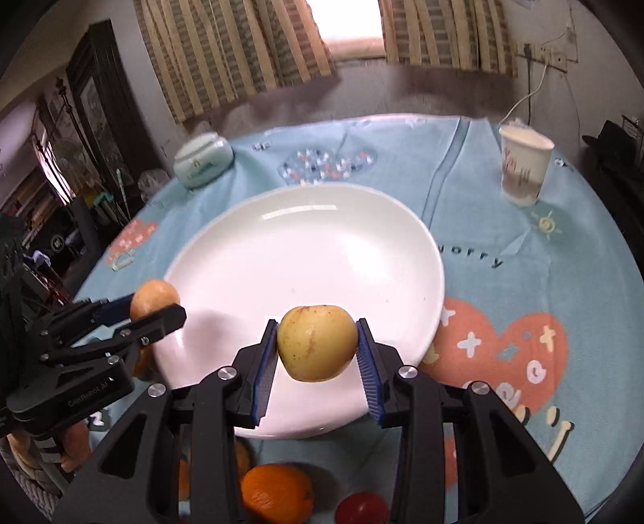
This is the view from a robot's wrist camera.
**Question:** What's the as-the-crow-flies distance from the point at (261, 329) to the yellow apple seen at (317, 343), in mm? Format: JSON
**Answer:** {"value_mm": 115}

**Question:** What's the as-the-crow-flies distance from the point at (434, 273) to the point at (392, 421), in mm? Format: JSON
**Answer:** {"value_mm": 125}

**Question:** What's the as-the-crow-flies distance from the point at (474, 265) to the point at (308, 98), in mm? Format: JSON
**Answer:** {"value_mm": 999}

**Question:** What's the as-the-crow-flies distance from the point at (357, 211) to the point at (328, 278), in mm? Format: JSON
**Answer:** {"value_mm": 80}

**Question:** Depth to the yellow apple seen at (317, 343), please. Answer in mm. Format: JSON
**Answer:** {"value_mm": 95}

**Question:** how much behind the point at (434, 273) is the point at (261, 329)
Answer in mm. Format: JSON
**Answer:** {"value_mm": 34}

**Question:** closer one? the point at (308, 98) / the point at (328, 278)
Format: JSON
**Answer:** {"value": "point at (328, 278)"}

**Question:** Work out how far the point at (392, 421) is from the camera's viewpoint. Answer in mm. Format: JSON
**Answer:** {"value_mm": 62}

